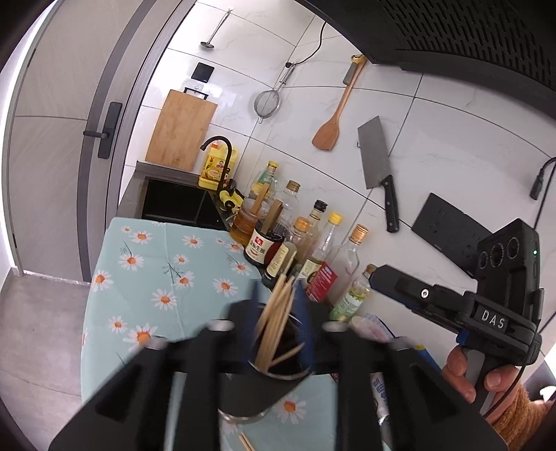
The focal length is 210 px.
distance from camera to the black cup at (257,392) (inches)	6.9
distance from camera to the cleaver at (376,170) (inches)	17.9
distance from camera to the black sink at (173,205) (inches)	38.0
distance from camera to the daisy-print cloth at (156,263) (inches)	17.3
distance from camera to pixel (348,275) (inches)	18.2
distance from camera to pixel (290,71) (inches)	32.8
